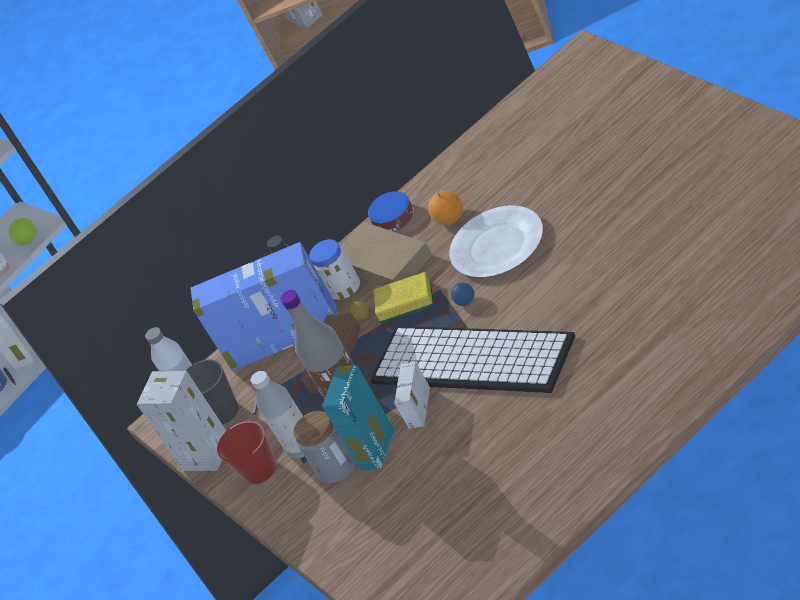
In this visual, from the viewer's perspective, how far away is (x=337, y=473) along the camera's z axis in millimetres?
3550

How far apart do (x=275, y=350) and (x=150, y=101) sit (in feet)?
8.140

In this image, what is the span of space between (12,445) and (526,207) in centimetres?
196.8

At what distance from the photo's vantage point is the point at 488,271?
3.783 m

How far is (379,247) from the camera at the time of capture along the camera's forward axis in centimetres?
391.0

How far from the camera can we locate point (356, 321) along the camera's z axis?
3.808m

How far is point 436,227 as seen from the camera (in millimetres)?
3944

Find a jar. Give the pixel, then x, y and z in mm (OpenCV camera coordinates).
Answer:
[334, 269], at (-121, -57, 3843)

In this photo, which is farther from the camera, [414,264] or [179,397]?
[414,264]

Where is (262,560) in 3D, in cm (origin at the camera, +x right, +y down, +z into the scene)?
(-30.5, 57.8, 460.5)

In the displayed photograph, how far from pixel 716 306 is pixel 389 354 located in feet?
1.958

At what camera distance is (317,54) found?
4175 mm

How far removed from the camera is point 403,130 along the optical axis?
14.393 feet

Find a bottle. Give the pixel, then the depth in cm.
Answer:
(278,411), 356.7 cm

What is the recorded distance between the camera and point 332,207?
4.348 metres

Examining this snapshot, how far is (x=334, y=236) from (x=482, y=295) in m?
0.693

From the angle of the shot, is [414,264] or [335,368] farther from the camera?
[414,264]

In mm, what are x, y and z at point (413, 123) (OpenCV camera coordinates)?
(29, -374, 4396)

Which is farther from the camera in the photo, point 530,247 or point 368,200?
point 368,200
